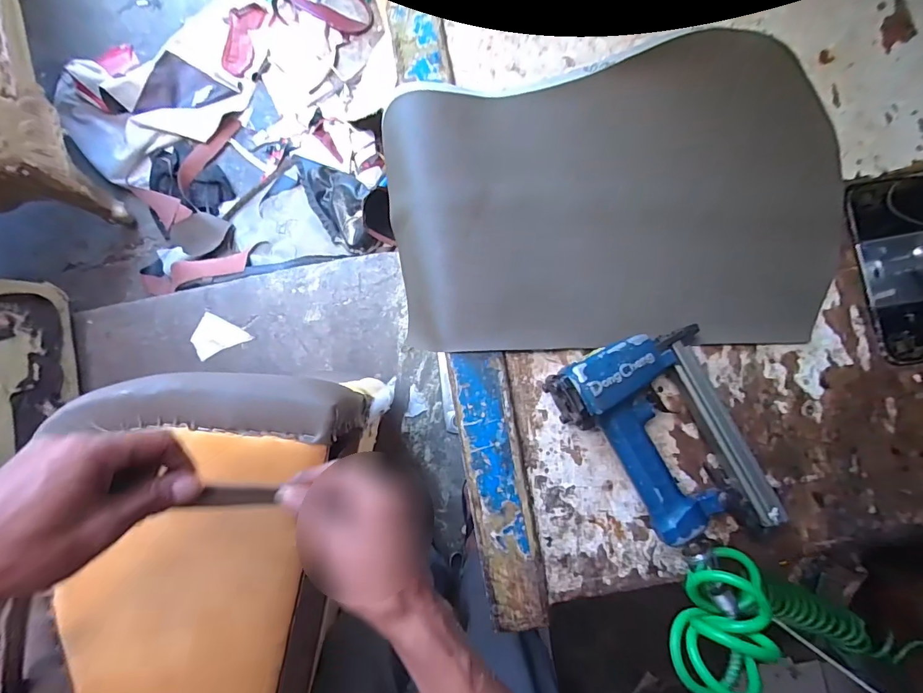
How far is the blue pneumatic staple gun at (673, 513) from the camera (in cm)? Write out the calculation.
Opposite edges: (608, 345), (699, 540)
Real size ≈ 18.6 cm
Size in the image = √((699 − 608)² + (540 − 345)²) = 215 px
Focal length ≈ 440 px
Distance from the camera = focal length × real size / size in the image = 440 × 18.6 / 215 = 38.1 cm
